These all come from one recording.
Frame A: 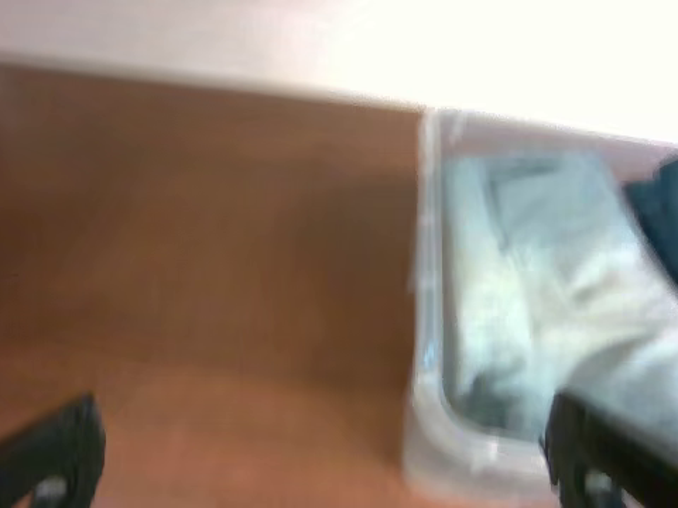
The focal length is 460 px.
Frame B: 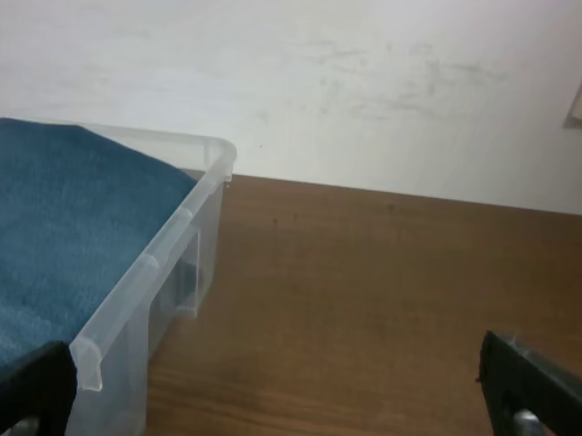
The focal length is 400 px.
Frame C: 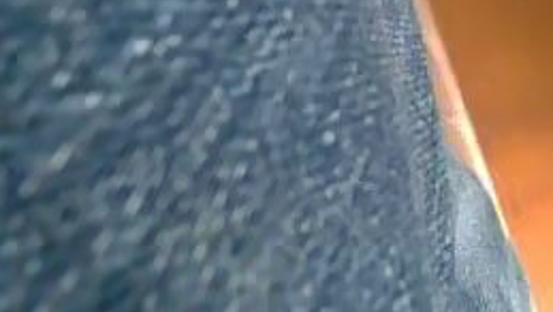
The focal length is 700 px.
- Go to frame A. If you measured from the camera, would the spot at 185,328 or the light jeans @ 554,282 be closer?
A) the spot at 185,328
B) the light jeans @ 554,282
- B
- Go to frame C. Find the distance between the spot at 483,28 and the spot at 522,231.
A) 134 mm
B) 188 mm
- B
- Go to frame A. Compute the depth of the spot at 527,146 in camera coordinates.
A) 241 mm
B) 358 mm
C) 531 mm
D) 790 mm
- B
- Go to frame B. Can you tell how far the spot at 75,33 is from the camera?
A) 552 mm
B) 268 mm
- A
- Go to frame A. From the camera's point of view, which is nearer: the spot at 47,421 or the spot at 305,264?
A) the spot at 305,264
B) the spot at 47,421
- B
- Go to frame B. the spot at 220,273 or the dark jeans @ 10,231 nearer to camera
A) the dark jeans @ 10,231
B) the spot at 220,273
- A
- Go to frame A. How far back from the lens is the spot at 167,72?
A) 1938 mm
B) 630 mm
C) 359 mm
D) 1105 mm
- B
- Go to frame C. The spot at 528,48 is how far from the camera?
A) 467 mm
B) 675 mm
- B
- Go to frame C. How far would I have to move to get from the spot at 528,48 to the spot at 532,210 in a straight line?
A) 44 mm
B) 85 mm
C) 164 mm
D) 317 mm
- C
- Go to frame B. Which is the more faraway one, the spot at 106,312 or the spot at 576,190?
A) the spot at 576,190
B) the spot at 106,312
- A
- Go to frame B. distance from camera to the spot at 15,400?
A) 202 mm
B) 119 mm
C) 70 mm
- C
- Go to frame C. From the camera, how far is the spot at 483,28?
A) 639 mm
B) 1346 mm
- A
